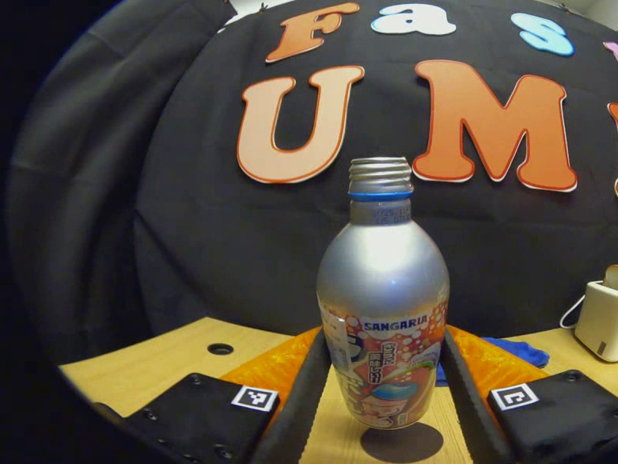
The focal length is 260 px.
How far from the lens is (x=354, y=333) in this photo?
97mm

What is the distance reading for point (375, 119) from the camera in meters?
0.42

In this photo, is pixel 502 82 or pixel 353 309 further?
pixel 502 82

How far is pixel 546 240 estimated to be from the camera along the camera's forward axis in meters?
0.33

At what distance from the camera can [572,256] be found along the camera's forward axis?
31.7 centimetres

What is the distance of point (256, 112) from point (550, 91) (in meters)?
0.70

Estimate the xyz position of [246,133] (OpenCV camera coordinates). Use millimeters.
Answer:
(-156, -247, 529)

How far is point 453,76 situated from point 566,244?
19.02 inches

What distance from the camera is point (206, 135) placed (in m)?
0.57

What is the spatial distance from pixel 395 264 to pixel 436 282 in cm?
2.1

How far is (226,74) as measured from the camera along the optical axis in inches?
23.65

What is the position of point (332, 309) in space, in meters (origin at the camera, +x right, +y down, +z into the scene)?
(0.009, 0.038, 0.103)

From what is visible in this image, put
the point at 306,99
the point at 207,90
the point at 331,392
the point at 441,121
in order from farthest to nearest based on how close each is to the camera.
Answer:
the point at 207,90 > the point at 306,99 > the point at 441,121 > the point at 331,392

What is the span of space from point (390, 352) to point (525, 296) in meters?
0.49

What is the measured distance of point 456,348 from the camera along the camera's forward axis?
0.310 ft

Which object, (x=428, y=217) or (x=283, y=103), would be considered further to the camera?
(x=283, y=103)

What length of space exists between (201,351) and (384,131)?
1.950 ft

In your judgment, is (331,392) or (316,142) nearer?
(331,392)

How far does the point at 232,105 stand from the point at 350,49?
34.2 cm

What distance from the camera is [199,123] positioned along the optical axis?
23.04 inches

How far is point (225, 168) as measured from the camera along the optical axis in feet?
1.76

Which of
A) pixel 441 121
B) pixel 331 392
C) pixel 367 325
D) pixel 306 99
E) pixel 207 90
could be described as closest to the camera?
pixel 367 325

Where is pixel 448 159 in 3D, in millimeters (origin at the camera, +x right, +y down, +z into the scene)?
(238, -146, 375)
